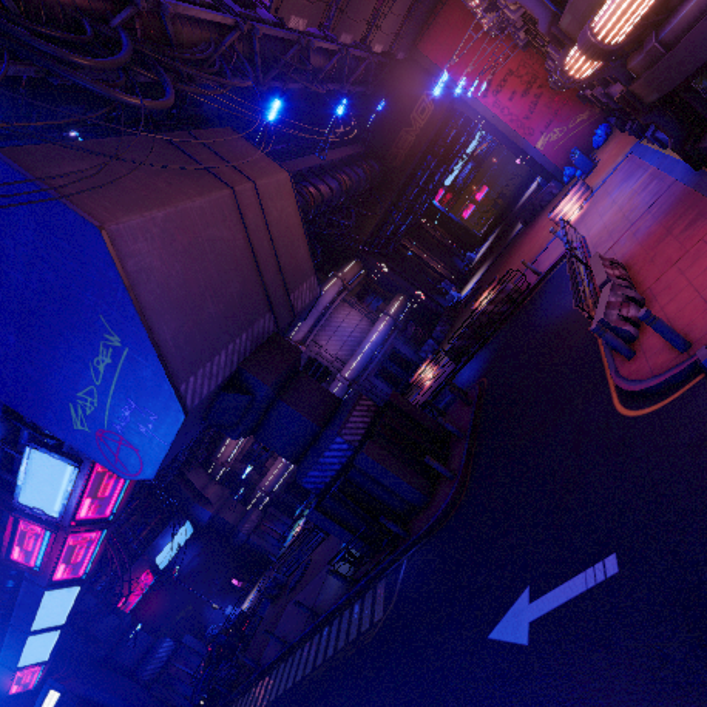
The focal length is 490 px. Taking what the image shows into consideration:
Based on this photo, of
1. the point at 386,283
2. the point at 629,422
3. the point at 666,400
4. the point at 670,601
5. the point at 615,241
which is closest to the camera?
the point at 670,601

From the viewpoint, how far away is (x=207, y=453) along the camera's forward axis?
45.4 metres

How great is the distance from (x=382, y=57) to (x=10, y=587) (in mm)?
34983

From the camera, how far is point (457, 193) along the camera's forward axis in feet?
237

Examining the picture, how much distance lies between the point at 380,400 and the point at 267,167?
67.5 ft

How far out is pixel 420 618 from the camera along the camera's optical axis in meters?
11.0

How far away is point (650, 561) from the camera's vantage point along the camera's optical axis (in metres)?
6.12

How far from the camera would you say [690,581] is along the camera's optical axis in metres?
5.38

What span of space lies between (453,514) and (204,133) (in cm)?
1545

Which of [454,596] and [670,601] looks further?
[454,596]

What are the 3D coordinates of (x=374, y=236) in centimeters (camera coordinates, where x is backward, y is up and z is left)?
(-4346, 972, -202)

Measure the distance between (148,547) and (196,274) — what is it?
3231 cm

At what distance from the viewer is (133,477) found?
1544cm

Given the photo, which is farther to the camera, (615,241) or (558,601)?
(615,241)

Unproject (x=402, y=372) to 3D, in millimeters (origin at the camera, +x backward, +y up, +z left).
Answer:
(-36833, -1601, -3790)

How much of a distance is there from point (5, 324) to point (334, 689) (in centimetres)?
1312

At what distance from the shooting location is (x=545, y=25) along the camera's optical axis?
13211 millimetres

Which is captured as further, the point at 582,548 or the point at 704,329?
the point at 704,329

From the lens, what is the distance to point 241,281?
16.7 m

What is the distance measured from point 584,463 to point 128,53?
13.4m

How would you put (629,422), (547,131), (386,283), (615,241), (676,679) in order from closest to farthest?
1. (676,679)
2. (629,422)
3. (615,241)
4. (547,131)
5. (386,283)

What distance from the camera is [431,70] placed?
32.1m

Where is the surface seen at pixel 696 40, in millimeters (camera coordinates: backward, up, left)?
(-10160, 6350, -7074)
